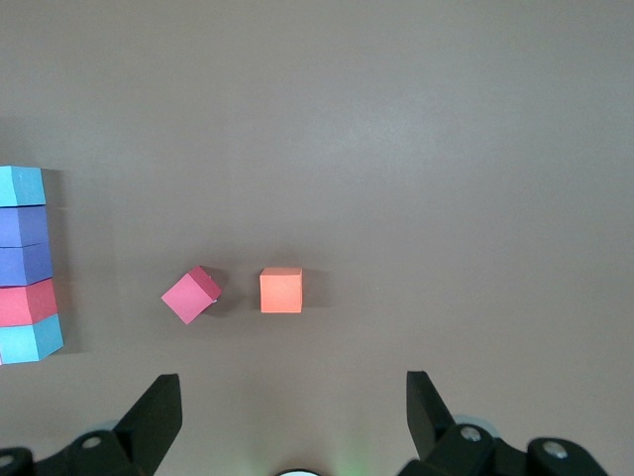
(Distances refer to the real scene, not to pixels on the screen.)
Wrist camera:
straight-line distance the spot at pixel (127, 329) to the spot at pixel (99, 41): 47 centimetres
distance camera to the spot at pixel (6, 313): 59 centimetres
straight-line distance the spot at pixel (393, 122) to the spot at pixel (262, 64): 23 centimetres
